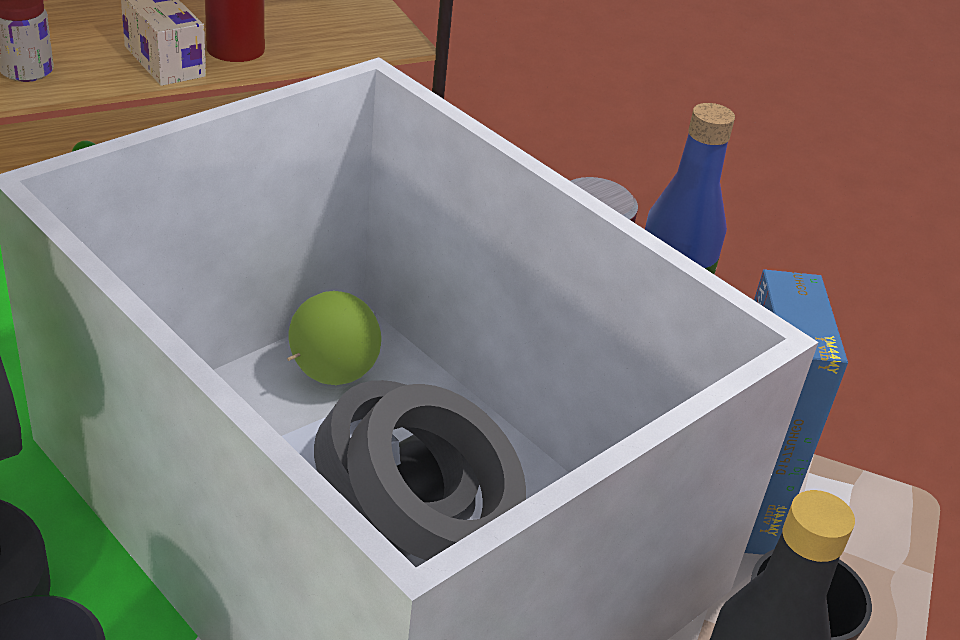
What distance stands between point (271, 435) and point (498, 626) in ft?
0.48

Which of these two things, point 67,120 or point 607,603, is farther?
point 67,120

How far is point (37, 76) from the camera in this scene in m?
1.59

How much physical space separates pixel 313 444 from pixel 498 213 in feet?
0.70

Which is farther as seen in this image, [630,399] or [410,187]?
[410,187]

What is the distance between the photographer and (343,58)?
173.3cm

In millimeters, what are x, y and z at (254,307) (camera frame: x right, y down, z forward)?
(-173, -10, 956)

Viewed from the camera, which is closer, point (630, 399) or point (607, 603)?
point (607, 603)

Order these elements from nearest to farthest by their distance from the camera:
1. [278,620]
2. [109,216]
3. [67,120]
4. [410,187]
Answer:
1. [278,620]
2. [109,216]
3. [410,187]
4. [67,120]

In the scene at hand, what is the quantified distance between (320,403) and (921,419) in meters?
1.50

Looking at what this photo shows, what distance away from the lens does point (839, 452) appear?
2.06m

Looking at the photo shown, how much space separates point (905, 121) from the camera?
3.00 metres

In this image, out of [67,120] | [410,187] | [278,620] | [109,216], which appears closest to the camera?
[278,620]

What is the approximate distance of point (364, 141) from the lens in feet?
3.09

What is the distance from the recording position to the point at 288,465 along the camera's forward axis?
59.4cm

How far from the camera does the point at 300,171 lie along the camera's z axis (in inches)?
35.92

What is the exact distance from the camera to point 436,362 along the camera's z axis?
99.4 centimetres

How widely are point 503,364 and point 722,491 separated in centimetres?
24.0

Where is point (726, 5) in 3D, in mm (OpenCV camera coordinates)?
(674, -860, 3419)

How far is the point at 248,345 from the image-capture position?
975mm

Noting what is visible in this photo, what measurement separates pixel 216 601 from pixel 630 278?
0.32 meters

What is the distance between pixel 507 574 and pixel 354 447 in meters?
0.15

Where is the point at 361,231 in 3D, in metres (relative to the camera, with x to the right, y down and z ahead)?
(-0.094, -0.070, 0.995)
